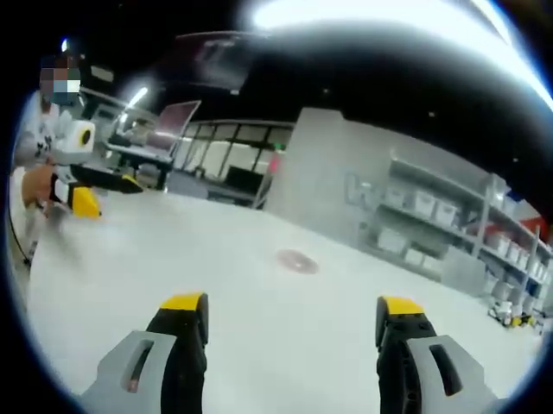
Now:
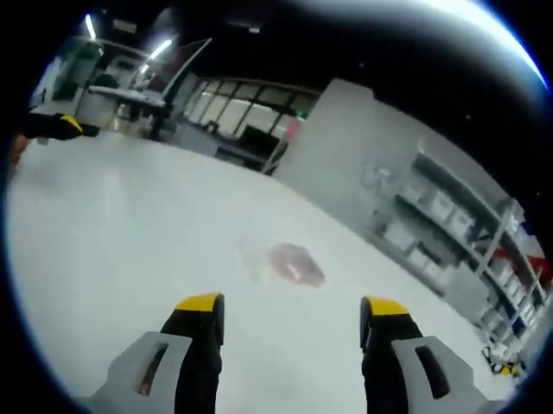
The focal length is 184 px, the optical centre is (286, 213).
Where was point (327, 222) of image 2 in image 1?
[317, 239]
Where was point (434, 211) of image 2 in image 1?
[418, 210]
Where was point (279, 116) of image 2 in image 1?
[259, 151]
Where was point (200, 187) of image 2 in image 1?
[216, 224]
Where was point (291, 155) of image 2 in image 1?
[277, 188]
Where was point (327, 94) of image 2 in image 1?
[301, 123]
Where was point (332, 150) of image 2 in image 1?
[313, 176]
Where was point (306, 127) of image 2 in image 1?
[286, 158]
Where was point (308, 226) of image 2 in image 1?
[302, 243]
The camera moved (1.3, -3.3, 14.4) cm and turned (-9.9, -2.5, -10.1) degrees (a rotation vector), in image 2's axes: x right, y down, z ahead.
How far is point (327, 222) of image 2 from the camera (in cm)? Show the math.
Same point in image 1: (317, 239)
Lens distortion: small
Without the rotation = (317, 239) rotated by (9.9, 2.5, 10.1) degrees = (323, 213)
Parallax in y = 213 − 222 = -9 px, too small to triangulate
Depth ≈ 78.3 cm
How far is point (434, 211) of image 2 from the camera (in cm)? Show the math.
Same point in image 1: (418, 210)
Lens distortion: too large to triangulate
Depth ≈ 151.0 cm
